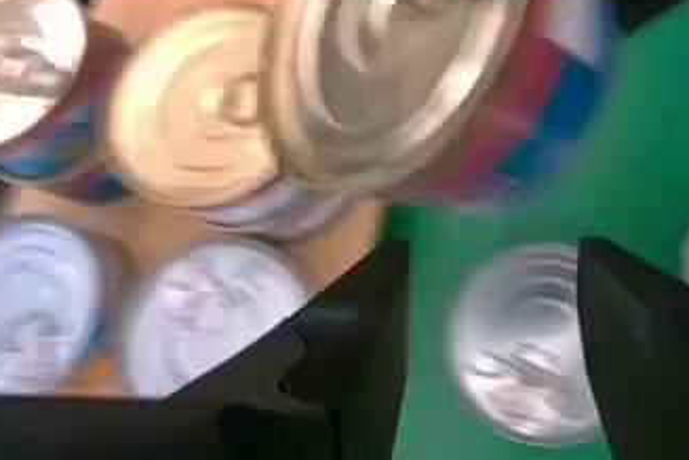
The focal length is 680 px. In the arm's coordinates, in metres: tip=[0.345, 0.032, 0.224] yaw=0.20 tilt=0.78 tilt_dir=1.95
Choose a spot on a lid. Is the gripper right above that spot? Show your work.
Lid: pixel (386, 3)
Where the gripper would land: (540, 385)
Gap right in the image ≈ -0.023 m
Gap up in the image ≈ 0.064 m
Image right, in the arm's axes = (cos(yaw), sin(yaw)) = (cos(0.20), sin(0.20)) = (0.980, 0.199)
Image up, in the arm's axes = (-sin(yaw), cos(yaw)) = (-0.199, 0.980)
Move = gap right · image right + gap up · image up = -0.023 · (0.980, 0.199) + 0.064 · (-0.199, 0.980) = (-0.035, 0.058) m
Goal = tip + move = (0.345, 0.032) + (-0.035, 0.058) = (0.310, 0.090) m
Distance to move = √((-0.035)² + 0.058²) = 0.068 m
Lined up (within 0.02 m)? 0.068 ≥ 0.02, so no
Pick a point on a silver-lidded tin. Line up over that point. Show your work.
Silver-lidded tin: pixel (529, 342)
Where the gripper would land: (540, 385)
Gap right in the image ≈ -0.003 m
Gap up in the image ≈ 0.018 m
Image right, in the arm's axes = (cos(yaw), sin(yaw)) = (cos(0.20), sin(0.20)) = (0.980, 0.199)
Image up, in the arm's axes = (-sin(yaw), cos(yaw)) = (-0.199, 0.980)
Move = gap right · image right + gap up · image up = -0.003 · (0.980, 0.199) + 0.018 · (-0.199, 0.980) = (-0.007, 0.017) m
Goal = tip + move = (0.345, 0.032) + (-0.007, 0.017) = (0.338, 0.049) m
Distance to move = √((-0.007)² + 0.017²) = 0.018 m
Lined up to begin with (within 0.02 m)? 0.018 < 0.02, so yes
